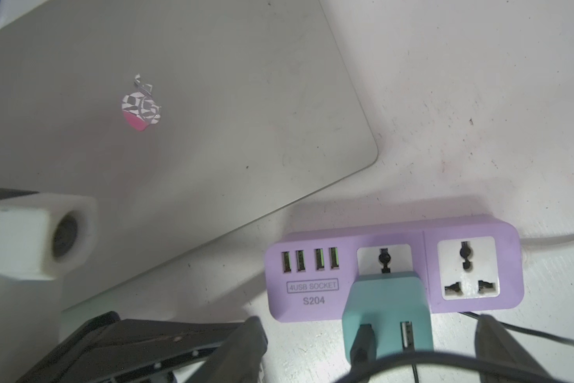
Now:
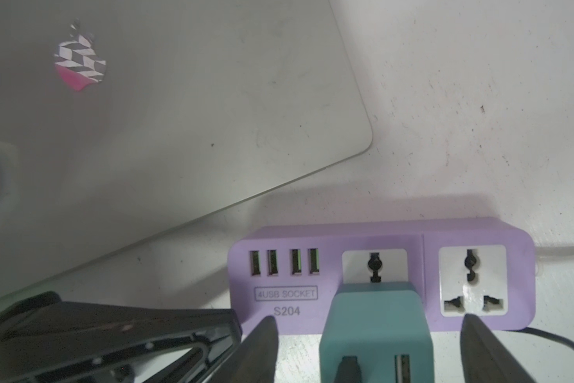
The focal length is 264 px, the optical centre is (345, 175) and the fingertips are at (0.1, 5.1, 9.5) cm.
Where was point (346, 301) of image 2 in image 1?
[362, 289]
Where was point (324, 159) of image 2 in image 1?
[339, 172]
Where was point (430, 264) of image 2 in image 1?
[431, 256]
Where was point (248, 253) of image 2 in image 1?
[280, 253]
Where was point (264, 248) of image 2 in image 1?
[293, 249]
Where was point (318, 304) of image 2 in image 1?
[339, 293]
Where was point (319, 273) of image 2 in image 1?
[339, 268]
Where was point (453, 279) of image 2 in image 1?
[451, 267]
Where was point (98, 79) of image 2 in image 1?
[156, 120]
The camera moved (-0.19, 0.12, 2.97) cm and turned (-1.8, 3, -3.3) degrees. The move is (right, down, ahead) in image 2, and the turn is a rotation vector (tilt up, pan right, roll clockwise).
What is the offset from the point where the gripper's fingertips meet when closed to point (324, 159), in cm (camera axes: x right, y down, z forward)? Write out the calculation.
In image 1: (339, 172)
Lens distortion: small
With the camera's turn undone = (339, 172) rotated by (1.8, -3, 3.3) degrees = (326, 163)
Parallax in y = 163 − 159 = 4 px, too small to triangulate
Depth by eye ≈ 15.3 cm
Right of the camera = (x − centre x) × depth / focal length = (324 − 345) × 15.3 / 264 = -1.2 cm
Down from the camera = (y − centre y) × depth / focal length = (159 − 175) × 15.3 / 264 = -0.9 cm
Offset = (right, down, depth) − fingertips = (-1.2, -0.9, 15.3) − (0.1, 5.1, 9.5) = (-1.3, -6.0, 5.8) cm
Between the fingers? no
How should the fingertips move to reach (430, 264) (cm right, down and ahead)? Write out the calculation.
In image 1: (431, 256)
Lens distortion: small
With the camera's turn undone = (431, 256) rotated by (1.8, -3, 3.3) degrees = (411, 250)
Parallax in x = 411 − 430 = -19 px
Pixels from centre = 411 − 345 = 66 px
Depth = (focal length × move right − pixels from centre × move ahead) / parallax = (264 × (-0.19) − 66 × 2.97) / (-19) = (-50.16 − 196.02) / (-19) = -246.18 / (-19) = 13.0 cm
Right of the camera ≈ 4.1 cm
Down from the camera ≈ 4.1 cm
Offset = (right, down, depth) − fingertips = (4.1, 4.1, 13.0) − (0.1, 5.1, 9.5) = (4.0, -1.0, 3.5) cm
Between the fingers? no
